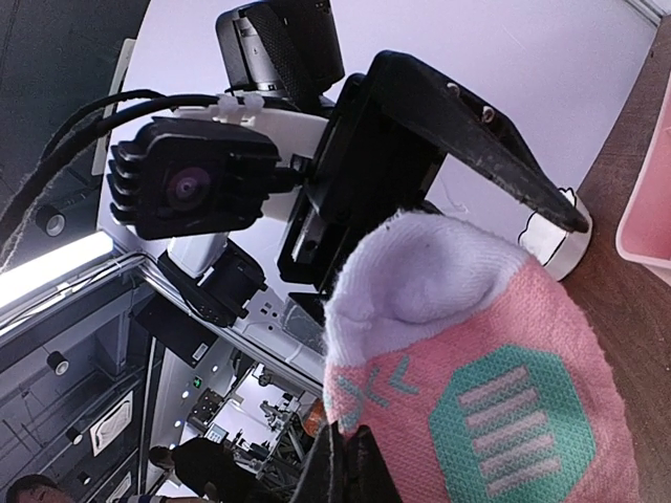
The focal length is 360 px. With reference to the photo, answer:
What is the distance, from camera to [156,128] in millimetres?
91

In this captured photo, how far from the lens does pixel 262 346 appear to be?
785 millimetres

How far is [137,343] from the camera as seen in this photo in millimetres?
3610

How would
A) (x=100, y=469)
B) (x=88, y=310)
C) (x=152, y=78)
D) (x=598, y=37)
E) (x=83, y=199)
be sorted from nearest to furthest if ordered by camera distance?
(x=598, y=37)
(x=152, y=78)
(x=83, y=199)
(x=88, y=310)
(x=100, y=469)

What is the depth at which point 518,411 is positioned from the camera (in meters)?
0.09

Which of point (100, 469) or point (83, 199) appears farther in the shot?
point (100, 469)

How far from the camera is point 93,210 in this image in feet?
7.33

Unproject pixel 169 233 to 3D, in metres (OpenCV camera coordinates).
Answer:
(-0.057, -0.005, 0.110)

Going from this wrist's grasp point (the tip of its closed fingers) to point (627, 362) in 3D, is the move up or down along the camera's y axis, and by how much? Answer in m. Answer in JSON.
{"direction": "down", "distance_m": 0.040}

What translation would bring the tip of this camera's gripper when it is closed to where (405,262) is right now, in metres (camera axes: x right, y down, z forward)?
(0.016, -0.051, 0.005)

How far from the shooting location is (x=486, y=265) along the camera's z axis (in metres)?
0.10

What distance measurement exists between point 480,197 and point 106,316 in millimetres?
3497

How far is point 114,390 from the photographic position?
344.2 cm

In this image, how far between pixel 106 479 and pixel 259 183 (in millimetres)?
5634

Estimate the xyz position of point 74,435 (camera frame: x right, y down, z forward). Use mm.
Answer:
(-3020, 2115, 2864)

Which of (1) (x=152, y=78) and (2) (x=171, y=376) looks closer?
(1) (x=152, y=78)

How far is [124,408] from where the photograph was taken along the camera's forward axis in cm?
362.5

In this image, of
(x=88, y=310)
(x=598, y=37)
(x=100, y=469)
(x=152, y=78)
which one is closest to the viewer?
(x=598, y=37)

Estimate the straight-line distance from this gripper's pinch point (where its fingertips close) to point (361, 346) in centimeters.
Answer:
2.9

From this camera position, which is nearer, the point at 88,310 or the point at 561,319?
the point at 561,319

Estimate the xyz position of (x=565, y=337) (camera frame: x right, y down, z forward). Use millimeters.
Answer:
(68, 27, 91)

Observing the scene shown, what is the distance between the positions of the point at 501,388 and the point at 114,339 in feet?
13.55

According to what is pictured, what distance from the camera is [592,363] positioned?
8.6 cm

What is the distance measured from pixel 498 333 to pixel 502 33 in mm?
574

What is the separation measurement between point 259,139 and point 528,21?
0.58 m

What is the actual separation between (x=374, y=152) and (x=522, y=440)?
0.11 meters

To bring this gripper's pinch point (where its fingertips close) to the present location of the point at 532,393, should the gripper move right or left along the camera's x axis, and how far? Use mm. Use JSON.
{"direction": "right", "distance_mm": 54}
